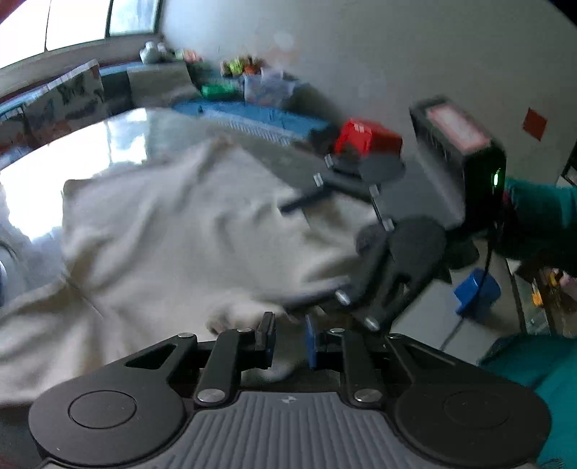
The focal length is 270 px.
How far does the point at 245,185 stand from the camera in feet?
1.057

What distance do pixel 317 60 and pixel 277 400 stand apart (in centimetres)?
224.5

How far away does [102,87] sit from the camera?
123.7cm

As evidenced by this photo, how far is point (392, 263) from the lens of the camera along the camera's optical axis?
16.3 centimetres

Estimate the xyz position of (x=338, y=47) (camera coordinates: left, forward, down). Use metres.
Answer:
(-0.378, 1.547, -1.556)

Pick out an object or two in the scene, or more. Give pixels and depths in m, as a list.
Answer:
- white garment [173,231]: 0.240 m

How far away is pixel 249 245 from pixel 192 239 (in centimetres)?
5.3

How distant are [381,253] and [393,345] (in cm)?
9.3

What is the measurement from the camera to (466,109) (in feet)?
4.558

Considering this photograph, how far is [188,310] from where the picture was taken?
181 mm

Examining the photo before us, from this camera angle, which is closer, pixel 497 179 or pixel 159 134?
pixel 497 179

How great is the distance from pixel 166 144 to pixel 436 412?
49.4 centimetres

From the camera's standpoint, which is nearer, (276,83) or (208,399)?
(208,399)

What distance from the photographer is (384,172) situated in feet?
0.677

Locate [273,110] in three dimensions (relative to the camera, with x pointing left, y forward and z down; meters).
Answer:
(0.105, 1.780, -1.064)

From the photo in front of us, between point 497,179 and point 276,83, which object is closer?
point 497,179

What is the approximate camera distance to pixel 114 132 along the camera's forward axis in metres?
0.430

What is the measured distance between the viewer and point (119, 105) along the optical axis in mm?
1480
